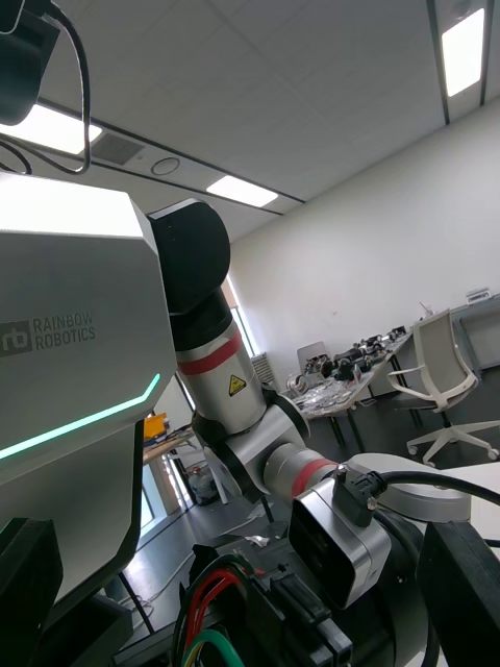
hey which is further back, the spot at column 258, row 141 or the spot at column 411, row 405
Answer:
spot at column 258, row 141
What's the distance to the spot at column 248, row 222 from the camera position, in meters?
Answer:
5.73
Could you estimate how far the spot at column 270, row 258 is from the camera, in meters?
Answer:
5.99
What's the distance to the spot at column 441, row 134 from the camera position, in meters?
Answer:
4.63
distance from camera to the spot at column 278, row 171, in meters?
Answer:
4.46
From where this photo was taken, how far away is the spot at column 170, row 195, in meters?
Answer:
4.23
